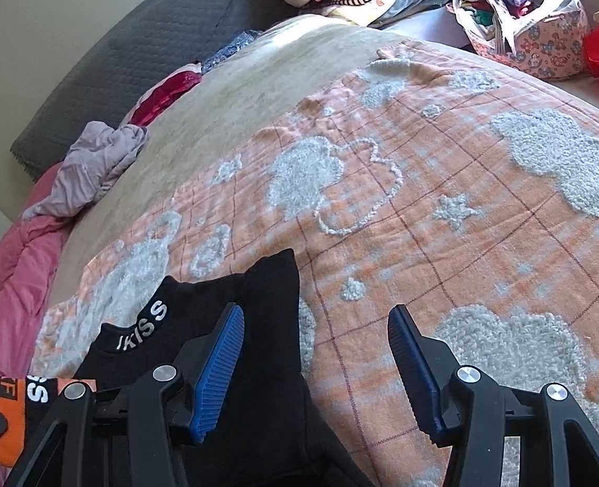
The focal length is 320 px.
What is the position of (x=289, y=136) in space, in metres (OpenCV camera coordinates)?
(-0.015, -0.149, 0.430)

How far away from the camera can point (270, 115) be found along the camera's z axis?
52.8 centimetres

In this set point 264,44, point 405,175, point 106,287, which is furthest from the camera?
point 264,44

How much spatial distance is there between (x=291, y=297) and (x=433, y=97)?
261 mm

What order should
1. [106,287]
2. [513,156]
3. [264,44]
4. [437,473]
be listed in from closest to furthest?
[437,473] < [513,156] < [106,287] < [264,44]

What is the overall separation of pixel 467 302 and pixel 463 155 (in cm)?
13.5

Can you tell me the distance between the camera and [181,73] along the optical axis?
4.300ft

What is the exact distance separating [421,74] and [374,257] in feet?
0.886

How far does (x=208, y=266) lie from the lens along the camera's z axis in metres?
0.334

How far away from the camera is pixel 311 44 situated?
0.705 metres

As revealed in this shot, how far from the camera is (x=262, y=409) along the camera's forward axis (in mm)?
182

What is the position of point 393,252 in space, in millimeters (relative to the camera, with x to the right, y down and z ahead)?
(67, 7, 223)

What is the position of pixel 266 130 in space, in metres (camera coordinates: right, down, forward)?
(-0.054, -0.179, 0.487)

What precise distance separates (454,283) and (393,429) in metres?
0.096

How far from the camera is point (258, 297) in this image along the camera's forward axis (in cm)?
23.8

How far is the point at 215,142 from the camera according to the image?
58.6cm

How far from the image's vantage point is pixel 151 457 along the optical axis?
0.158 ft

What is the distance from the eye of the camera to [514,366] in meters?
0.130

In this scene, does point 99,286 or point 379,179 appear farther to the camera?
point 99,286

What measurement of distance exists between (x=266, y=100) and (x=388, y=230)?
1.552 feet

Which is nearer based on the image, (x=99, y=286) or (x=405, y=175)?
(x=405, y=175)

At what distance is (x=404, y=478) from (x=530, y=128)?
10.92 inches

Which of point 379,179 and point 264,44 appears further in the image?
point 264,44
